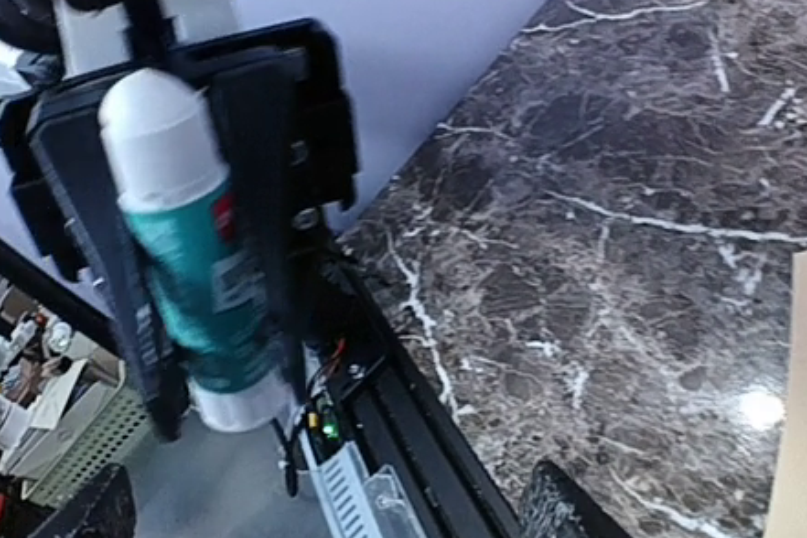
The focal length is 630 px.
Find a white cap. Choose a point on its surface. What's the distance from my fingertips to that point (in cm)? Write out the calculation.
Where the fingertips would meet: pixel (327, 496), depth: about 9.4 cm
White cap: pixel (152, 118), depth: about 11.7 cm
Ahead = object depth - fingertip depth = 11.7 - 9.4 = 2.3 cm
Right of the fingertips: about -3.3 cm
Down from the fingertips: about -6.4 cm
Distance = sqrt(ahead^2 + right^2 + down^2) = sqrt(2.3^2 + (-3.3)^2 + (-6.4)^2) = 7.6 cm
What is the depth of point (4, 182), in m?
0.705
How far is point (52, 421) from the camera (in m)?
0.759
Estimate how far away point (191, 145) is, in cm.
12.0
